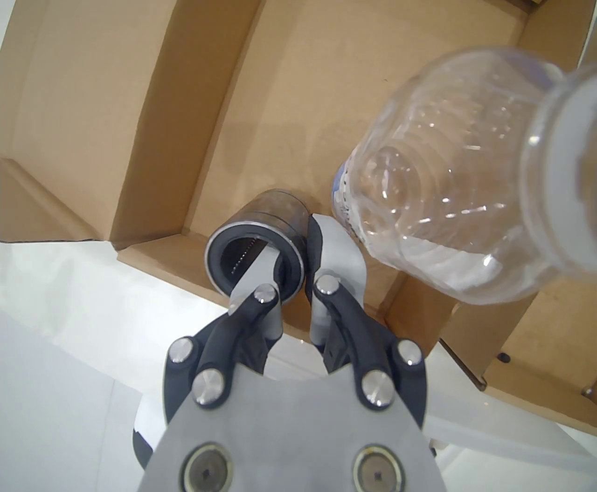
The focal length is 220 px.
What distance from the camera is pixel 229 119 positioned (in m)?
0.183

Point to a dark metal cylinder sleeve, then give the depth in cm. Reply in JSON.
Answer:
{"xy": [275, 209], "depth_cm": 13.0}

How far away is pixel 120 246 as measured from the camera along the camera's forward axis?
14.7 cm

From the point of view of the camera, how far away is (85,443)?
117.0 centimetres

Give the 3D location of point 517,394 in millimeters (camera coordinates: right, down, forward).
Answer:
(151, 108, 138)

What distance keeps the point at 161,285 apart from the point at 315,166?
0.618ft

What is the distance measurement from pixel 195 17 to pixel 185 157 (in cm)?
8.7

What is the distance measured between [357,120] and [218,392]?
7.55 inches

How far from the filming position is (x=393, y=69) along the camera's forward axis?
16.7 cm

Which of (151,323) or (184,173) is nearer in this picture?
(184,173)

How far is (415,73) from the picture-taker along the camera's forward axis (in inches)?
6.53

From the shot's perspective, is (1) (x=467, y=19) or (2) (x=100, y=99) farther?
(1) (x=467, y=19)

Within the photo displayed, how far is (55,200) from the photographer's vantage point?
0.152m

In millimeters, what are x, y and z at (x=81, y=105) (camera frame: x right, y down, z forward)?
(-147, -90, 139)

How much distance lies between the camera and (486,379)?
0.140 meters

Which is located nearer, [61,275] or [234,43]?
[234,43]

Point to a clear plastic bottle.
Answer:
(448, 178)

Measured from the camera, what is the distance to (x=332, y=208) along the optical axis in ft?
0.613

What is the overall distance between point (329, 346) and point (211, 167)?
17.1 cm
